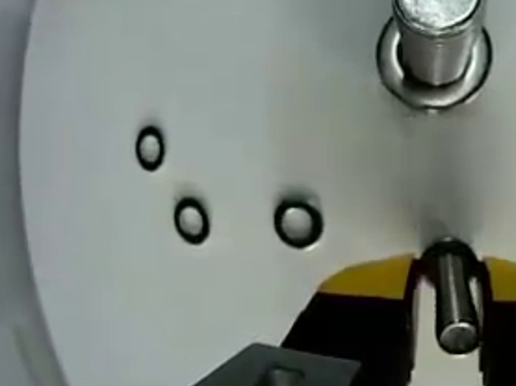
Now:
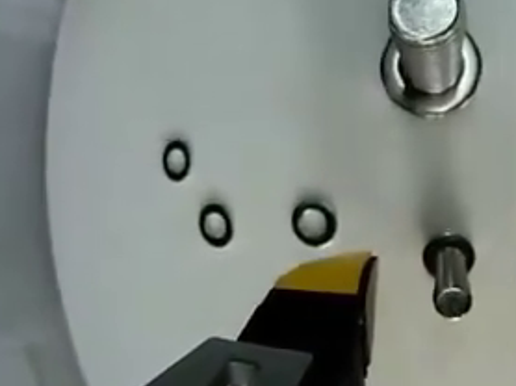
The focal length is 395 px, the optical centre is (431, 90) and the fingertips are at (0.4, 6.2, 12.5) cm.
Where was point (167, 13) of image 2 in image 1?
out of view
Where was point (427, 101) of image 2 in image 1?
[428, 93]
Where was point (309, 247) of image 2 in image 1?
[293, 249]
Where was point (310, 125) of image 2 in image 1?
[296, 115]
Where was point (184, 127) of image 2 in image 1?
[160, 113]
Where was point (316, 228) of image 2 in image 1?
[300, 228]
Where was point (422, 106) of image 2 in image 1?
[422, 99]
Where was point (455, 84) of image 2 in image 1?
[462, 76]
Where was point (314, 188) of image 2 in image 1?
[298, 185]
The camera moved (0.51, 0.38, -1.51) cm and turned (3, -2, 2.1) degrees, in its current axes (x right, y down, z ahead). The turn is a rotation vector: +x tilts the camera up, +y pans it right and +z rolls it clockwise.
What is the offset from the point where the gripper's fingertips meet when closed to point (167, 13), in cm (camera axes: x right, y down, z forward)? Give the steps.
Match in image 1: out of view, so can't triangulate
Depth ≈ 17.1 cm
Right of the camera ≈ -13.8 cm
Down from the camera ≈ -4.0 cm
From the fingertips = (right, down, depth) − fingertips = (-13.8, -4.0, 17.1) − (0.4, 6.2, 12.5) = (-14.2, -10.2, 4.6) cm
Between the fingers? no
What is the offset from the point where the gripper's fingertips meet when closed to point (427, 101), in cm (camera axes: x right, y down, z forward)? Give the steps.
Match in image 1: (428, 93)
Lens distortion: small
With the camera's turn undone = (428, 93) rotated by (-3, 2, -2.1) degrees = (442, 114)
Shift in x = 442 − 427 = 15 px
Pixels from centre = 442 − 431 = 11 px
Depth = (focal length × move right − pixels from centre × move ahead) / shift = (395 × 0.51 − 11 × (-1.51)) / 15 = (201.45 − (-16.61)) / 15 = 218.06 / 15 = 14.5 cm
Right of the camera = (x − centre x) × depth / focal length = (427 − 431) × 14.5 / 395 = -0.1 cm
Down from the camera = (y − centre y) × depth / focal length = (101 − 90) × 14.5 / 395 = 0.4 cm
From the fingertips = (right, down, depth) − fingertips = (-0.1, 0.4, 14.5) − (0.4, 6.2, 12.5) = (-0.5, -5.8, 2.0) cm
Between the fingers? no
